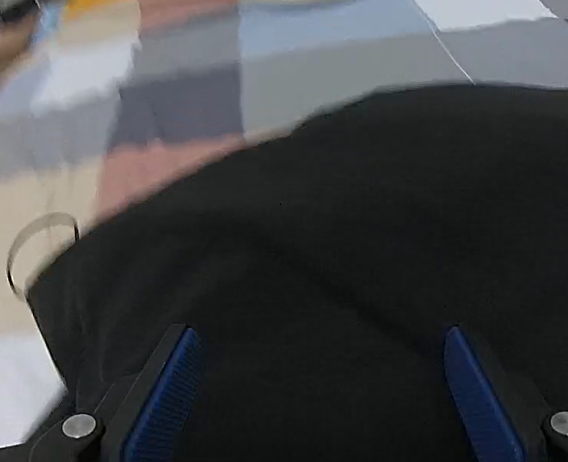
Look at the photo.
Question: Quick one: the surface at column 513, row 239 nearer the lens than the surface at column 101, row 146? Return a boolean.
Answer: True

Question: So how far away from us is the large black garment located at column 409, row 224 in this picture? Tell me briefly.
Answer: Close to 13.6 cm.

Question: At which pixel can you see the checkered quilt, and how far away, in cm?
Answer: column 486, row 32, 53.2 cm

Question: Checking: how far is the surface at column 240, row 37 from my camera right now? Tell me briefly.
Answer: Estimated at 63.5 cm.

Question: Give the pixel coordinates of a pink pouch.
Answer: I don't see a pink pouch.

